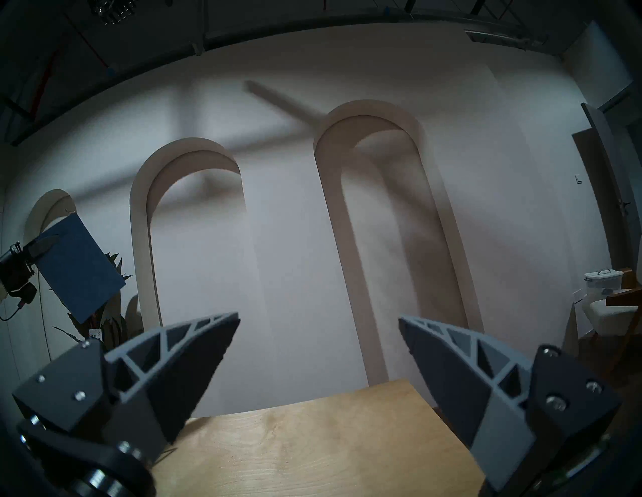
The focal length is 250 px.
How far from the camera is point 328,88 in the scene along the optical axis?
1.64 metres

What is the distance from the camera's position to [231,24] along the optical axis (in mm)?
1808

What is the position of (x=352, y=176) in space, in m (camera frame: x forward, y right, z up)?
(1.752, 0.256, 0.522)

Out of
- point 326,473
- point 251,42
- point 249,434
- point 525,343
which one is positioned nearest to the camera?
point 326,473

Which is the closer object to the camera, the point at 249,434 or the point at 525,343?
the point at 249,434

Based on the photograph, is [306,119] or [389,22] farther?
[389,22]

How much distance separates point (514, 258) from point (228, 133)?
2102mm

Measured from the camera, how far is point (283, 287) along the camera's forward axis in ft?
4.75

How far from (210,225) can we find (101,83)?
170.8 cm

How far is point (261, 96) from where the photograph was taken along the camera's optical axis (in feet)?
5.35

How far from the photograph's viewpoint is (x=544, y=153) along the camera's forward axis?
183.5cm

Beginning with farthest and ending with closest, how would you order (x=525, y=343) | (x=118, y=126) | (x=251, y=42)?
(x=251, y=42), (x=118, y=126), (x=525, y=343)

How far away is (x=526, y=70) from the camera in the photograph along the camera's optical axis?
1977 millimetres

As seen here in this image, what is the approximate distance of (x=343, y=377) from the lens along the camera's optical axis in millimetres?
1378

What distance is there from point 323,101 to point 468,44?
153.0 cm

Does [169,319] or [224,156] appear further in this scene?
[224,156]

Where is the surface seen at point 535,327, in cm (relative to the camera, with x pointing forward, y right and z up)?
(140.2, 146.7, -52.6)

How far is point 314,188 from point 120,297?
1440mm

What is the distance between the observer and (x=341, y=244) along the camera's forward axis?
5.511 feet

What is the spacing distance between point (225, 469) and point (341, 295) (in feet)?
3.67

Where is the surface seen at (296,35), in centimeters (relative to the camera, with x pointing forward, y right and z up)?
(172.2, -16.7, 170.9)

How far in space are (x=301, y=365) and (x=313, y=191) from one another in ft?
3.45

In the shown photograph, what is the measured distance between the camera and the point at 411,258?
1666mm
